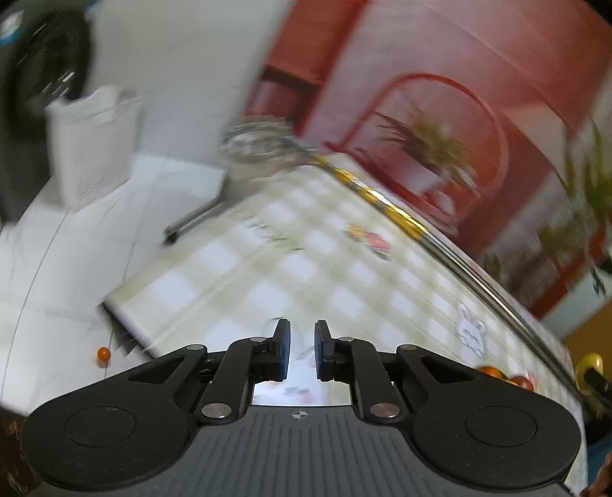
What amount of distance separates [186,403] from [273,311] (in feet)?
0.63

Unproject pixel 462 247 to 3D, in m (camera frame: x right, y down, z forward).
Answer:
(0.496, -0.029, 0.776)

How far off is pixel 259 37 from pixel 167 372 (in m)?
1.14

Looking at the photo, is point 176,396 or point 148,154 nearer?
point 176,396

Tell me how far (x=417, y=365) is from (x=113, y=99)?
1.13 meters

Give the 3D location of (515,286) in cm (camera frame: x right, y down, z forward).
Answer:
(71.7, 10.0, 74.8)

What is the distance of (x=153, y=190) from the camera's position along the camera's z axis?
968mm

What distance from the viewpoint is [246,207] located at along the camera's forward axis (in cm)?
34.7

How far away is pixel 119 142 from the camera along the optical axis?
787mm

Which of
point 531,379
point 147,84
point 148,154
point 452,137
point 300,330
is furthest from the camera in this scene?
point 148,154

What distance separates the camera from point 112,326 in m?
0.19

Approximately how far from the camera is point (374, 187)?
582 millimetres

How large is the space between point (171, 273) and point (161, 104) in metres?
1.09

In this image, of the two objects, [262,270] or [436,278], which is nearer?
[262,270]

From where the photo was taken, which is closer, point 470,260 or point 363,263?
point 363,263

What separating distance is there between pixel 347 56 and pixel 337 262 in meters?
0.60

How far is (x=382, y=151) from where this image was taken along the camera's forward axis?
2.379ft

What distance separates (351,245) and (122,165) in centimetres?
92.8

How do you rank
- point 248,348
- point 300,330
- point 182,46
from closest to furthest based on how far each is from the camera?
point 248,348 < point 300,330 < point 182,46

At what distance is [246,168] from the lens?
0.53 metres

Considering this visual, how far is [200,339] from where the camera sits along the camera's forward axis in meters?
0.21

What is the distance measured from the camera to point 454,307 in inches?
15.69

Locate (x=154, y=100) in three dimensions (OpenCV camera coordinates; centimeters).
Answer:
(-61.6, -65.9, 95.1)
